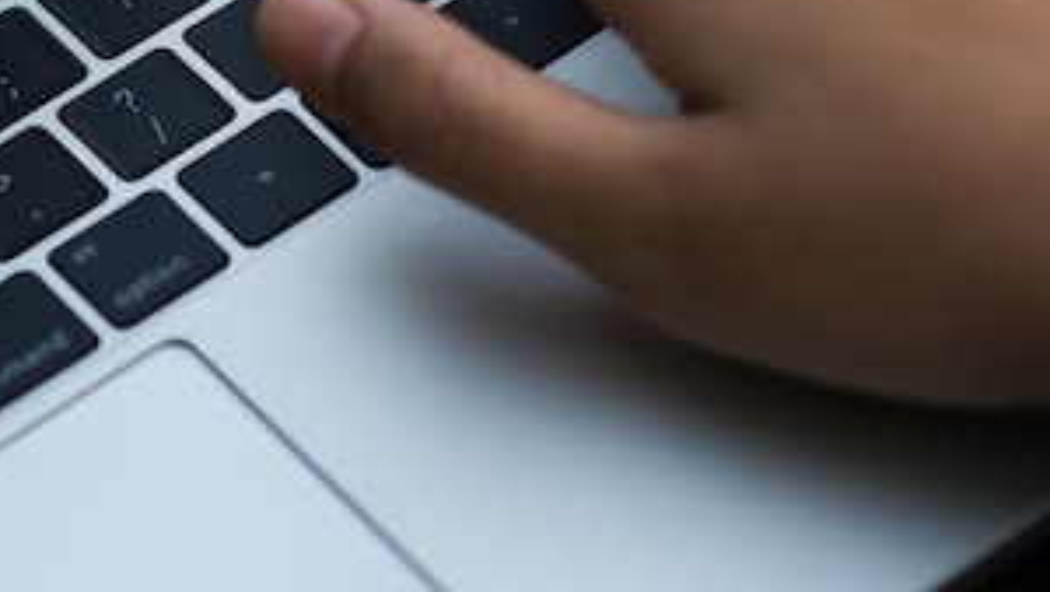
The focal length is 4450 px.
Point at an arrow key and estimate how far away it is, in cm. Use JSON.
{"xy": [267, 180], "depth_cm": 51.3}
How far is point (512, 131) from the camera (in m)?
0.489
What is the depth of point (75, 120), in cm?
52.0
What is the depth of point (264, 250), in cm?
50.8
